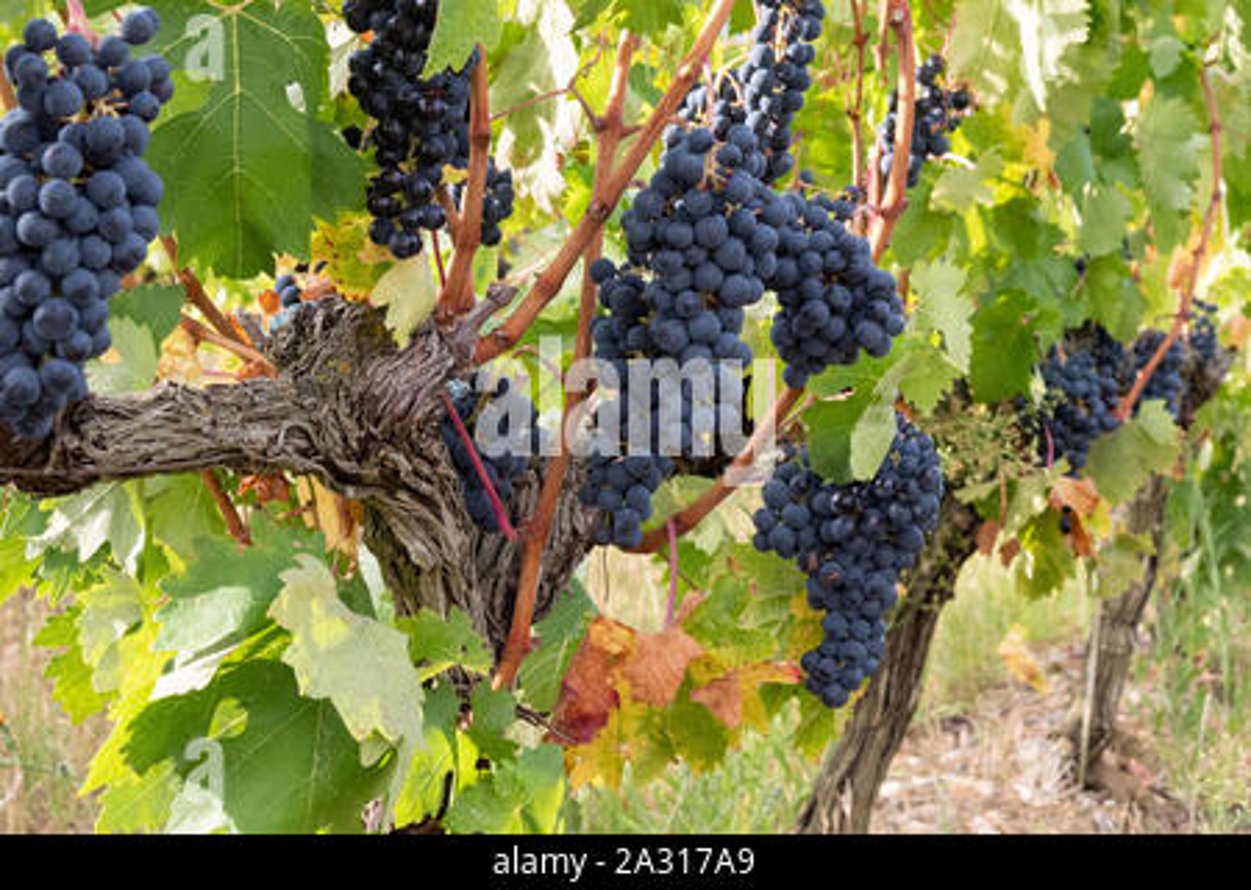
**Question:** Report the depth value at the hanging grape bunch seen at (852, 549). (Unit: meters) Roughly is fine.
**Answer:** The hanging grape bunch seen at (852, 549) sits about 1.13 m away.

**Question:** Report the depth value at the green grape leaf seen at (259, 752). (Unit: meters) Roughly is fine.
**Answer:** The green grape leaf seen at (259, 752) sits about 0.93 m away.

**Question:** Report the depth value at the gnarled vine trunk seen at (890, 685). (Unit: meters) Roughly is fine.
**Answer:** The gnarled vine trunk seen at (890, 685) sits about 1.67 m away.

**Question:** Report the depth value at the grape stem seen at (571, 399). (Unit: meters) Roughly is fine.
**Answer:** The grape stem seen at (571, 399) sits about 0.96 m away.

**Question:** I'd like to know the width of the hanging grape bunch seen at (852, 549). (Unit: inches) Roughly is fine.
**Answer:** Close to 4 in.

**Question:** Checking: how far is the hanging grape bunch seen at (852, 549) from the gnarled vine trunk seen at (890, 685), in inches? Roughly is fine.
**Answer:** Around 22 in.

